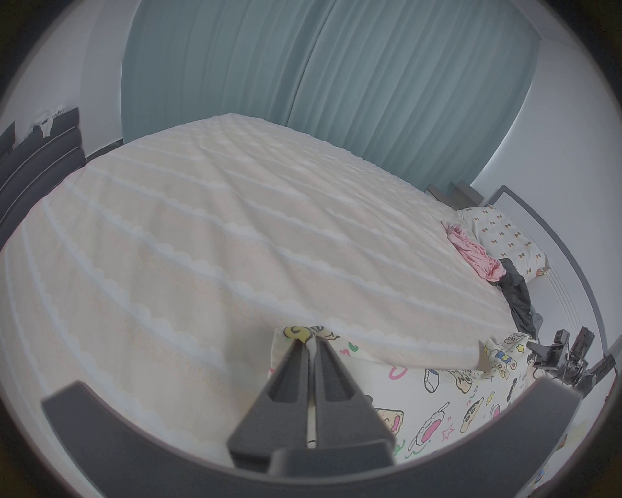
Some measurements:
<question>Tell me the distance from the viewpoint to point x=194, y=184.
A: 10.3 centimeters
B: 25.7 centimeters
C: 16.3 centimeters</question>
<answer>B</answer>
<question>Give the depth of point x=442, y=172 relative to the camera.
A: 118.8 centimeters
B: 252.4 centimeters
C: 26.3 centimeters
D: 55.9 centimeters</question>
<answer>A</answer>
<question>Can you tell me whether point x=155, y=229 or point x=171, y=197 is closer to the camera?
A: point x=171, y=197
B: point x=155, y=229</question>
<answer>B</answer>
<question>Depth to point x=340, y=136, please.
A: 104.2 centimeters
B: 157.8 centimeters</question>
<answer>A</answer>
<question>From where this photo was taken, how far away is point x=366, y=220?
A: 37.6 centimeters
B: 23.2 centimeters</question>
<answer>A</answer>
<question>So is point x=193, y=315 further from the camera than 6 centimeters, would you say?
A: No
B: Yes</question>
<answer>B</answer>
